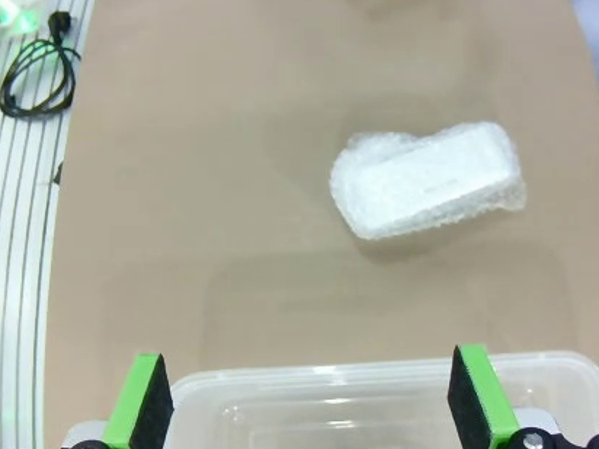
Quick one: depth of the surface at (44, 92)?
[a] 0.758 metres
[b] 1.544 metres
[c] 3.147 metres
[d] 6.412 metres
a
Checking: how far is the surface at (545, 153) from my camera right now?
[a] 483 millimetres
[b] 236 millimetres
a
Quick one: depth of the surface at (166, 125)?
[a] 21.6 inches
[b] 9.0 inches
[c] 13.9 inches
a
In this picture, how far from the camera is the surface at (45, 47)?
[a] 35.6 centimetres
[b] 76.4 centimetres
b
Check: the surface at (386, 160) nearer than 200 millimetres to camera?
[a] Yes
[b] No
b
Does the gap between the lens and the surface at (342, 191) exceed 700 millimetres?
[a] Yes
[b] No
b
